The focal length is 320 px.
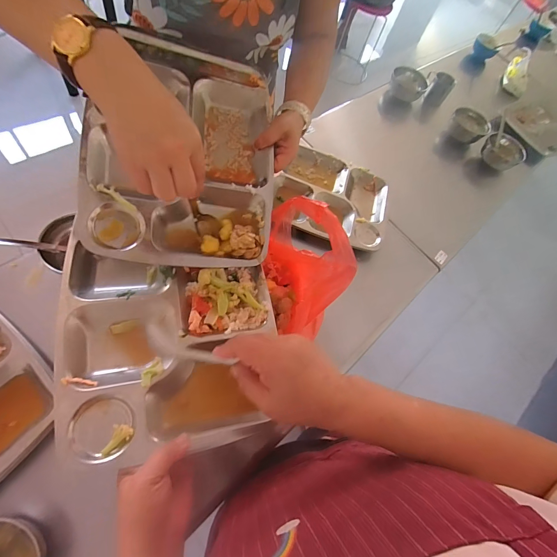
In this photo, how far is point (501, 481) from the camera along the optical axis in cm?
23.9

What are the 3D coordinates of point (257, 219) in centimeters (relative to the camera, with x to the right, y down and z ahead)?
(-3.1, -8.8, 47.1)

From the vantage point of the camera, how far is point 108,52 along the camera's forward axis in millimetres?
249

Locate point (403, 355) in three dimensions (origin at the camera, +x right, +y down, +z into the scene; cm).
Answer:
(81.8, 50.7, 206.5)

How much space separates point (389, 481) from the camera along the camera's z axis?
0.774 feet

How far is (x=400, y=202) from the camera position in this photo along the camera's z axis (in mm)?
1293

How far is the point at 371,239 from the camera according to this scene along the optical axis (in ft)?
2.449

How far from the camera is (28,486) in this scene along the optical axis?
46.7cm

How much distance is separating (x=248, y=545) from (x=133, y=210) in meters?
0.368

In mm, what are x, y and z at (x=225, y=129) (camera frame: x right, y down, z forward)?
(-84, -235, 498)

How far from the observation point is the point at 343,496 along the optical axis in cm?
24.2

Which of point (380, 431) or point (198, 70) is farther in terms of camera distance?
point (198, 70)

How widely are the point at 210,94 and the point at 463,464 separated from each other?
0.554 meters

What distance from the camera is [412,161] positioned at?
3.972ft

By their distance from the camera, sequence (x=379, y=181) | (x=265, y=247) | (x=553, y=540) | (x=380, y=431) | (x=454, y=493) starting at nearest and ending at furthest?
(x=553, y=540) → (x=454, y=493) → (x=380, y=431) → (x=265, y=247) → (x=379, y=181)

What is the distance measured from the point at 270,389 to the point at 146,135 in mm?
241

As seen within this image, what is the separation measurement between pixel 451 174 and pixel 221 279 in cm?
108.8

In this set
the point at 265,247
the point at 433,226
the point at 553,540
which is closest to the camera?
the point at 553,540

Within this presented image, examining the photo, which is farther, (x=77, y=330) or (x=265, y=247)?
(x=265, y=247)

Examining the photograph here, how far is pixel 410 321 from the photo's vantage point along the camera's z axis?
2.073m

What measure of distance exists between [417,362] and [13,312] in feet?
6.789

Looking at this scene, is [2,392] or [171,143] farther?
[2,392]

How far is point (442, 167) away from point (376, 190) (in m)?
0.503
